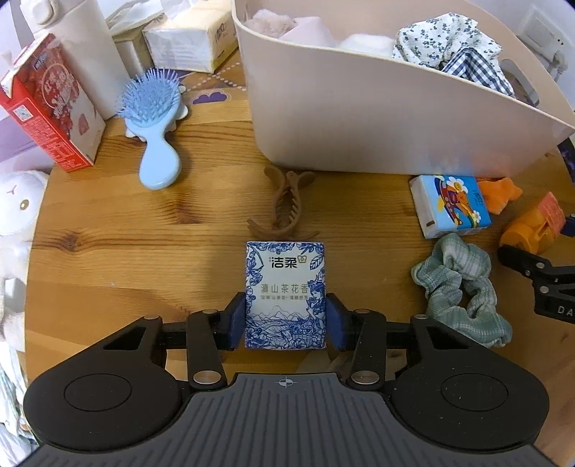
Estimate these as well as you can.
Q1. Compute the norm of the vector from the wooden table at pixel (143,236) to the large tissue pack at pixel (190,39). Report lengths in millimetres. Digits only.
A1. 193

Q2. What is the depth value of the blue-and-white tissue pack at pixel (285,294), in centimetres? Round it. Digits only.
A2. 14

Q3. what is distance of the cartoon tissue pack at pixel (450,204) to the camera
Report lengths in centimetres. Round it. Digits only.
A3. 18

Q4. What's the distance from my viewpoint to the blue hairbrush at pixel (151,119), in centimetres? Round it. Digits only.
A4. 19

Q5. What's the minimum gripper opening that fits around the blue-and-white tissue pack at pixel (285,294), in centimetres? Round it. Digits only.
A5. 4

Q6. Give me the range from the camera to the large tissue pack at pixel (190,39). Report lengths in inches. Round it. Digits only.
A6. 8

